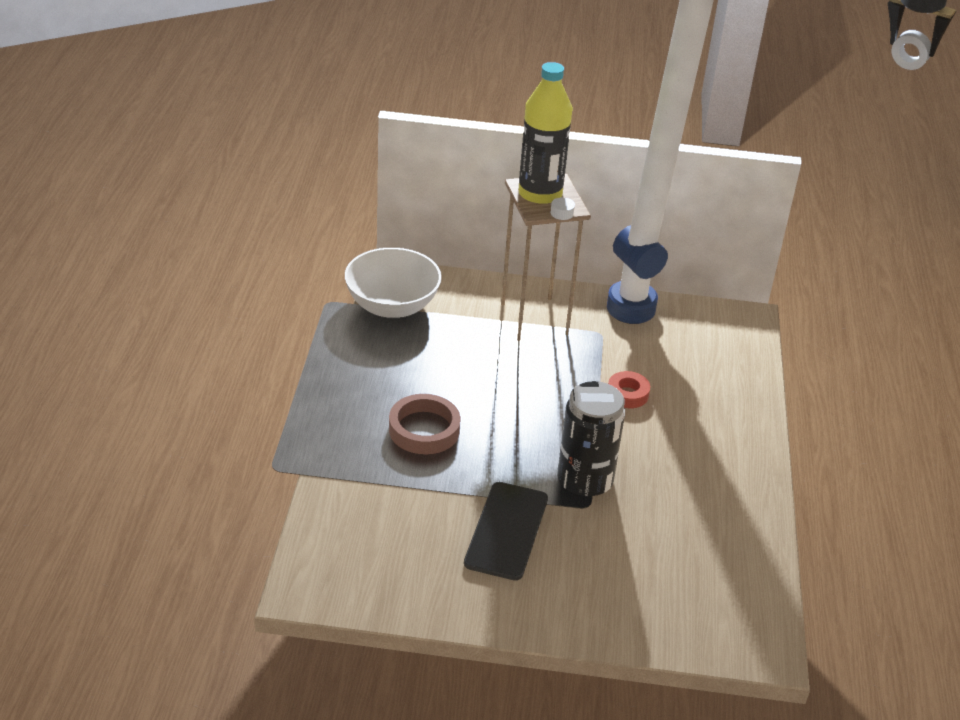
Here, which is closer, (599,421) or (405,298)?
(599,421)

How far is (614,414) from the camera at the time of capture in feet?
5.818

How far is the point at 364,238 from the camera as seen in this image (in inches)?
143.41

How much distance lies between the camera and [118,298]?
338.5 cm

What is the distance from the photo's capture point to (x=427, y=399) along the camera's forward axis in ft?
6.425

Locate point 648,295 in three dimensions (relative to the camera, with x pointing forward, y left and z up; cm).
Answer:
(216.2, -26.2, 10.0)

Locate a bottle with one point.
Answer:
(545, 138)

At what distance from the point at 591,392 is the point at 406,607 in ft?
1.199

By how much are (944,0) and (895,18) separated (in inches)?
3.19

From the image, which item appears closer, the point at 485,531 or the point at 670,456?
the point at 485,531

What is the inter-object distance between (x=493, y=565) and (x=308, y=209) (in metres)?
2.149

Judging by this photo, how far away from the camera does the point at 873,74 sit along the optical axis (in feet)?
14.870

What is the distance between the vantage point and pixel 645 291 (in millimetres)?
2143

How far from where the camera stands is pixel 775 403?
2.034m

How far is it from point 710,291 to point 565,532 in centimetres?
74.3

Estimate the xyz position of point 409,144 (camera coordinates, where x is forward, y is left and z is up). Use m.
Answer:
(2.288, 0.116, 0.355)

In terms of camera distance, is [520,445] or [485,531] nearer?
[485,531]

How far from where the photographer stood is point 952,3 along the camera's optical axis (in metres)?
4.996
